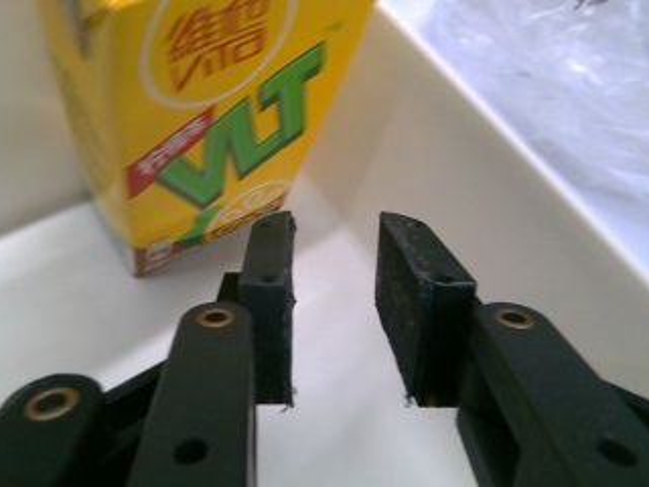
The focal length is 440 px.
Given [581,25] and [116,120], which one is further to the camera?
[581,25]

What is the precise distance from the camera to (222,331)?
70 millimetres

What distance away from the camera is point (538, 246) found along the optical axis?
12.7cm

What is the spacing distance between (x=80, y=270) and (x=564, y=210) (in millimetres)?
151

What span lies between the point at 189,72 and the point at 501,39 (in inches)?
7.21

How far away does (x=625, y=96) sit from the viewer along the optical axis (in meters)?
0.207

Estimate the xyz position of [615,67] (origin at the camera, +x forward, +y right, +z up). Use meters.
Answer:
(0.204, 0.129, 0.078)

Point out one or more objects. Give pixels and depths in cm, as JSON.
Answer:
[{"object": "carton", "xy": [207, 112], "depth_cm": 9.9}]

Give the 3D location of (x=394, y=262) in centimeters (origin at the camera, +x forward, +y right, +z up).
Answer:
(9.1, 1.4, -0.4)

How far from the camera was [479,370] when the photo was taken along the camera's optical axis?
0.241ft

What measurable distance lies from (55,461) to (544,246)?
4.80 inches

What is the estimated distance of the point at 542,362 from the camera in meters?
0.064

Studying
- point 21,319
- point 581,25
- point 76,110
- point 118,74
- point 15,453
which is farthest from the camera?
point 581,25

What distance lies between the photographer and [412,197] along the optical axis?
15.4 centimetres

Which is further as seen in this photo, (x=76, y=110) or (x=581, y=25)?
(x=581, y=25)

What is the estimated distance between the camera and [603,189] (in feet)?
0.837

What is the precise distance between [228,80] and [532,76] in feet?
0.566

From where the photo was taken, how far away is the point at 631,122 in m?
0.212
